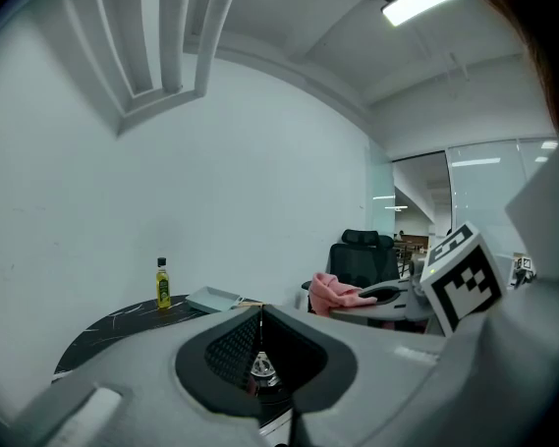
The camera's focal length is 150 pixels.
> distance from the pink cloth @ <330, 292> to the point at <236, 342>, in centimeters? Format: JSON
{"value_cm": 14.6}
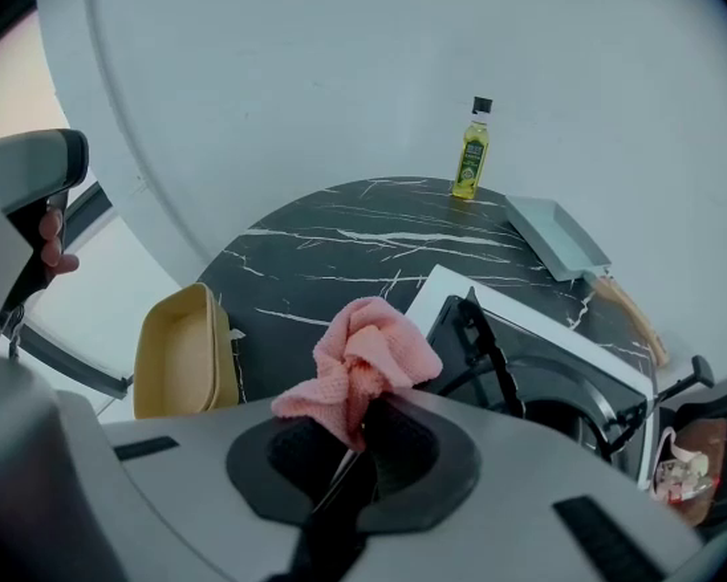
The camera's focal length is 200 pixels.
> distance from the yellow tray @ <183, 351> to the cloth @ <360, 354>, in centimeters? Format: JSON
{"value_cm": 25.9}
